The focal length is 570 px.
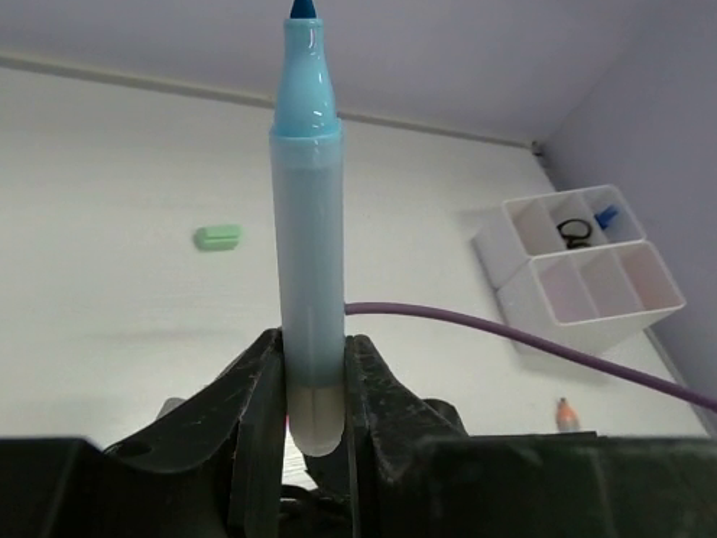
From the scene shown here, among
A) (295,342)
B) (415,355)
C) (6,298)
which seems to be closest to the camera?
(295,342)

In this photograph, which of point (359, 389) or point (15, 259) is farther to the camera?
point (15, 259)

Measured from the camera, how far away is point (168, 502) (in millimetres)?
44

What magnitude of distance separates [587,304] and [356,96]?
1.444ft

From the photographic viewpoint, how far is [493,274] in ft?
2.425

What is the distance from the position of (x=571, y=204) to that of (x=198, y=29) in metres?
0.519

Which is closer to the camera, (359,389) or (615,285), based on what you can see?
(359,389)

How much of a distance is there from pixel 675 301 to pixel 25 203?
2.298 ft

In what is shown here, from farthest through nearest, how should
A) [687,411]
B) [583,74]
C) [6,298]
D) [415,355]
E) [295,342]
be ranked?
[583,74]
[687,411]
[415,355]
[6,298]
[295,342]

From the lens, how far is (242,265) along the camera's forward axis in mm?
578

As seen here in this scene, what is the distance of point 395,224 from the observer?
0.727 metres

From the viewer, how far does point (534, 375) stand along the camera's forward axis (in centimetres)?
67.6

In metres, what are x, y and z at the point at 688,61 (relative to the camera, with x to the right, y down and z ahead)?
(0.487, -0.306, 0.849)

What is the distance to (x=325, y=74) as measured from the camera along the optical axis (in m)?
0.107

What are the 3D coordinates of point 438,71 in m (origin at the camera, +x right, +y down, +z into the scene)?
(0.119, -0.294, 0.851)

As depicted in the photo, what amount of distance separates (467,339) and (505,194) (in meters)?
0.318

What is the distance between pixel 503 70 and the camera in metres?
0.890

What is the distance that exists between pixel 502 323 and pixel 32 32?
0.639 m

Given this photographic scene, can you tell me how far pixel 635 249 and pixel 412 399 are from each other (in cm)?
69.8

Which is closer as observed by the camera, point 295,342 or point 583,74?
point 295,342

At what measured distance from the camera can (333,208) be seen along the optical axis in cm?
11.5

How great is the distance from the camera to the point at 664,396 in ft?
2.500

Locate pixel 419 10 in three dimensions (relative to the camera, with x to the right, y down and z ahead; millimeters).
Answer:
(80, -339, 751)
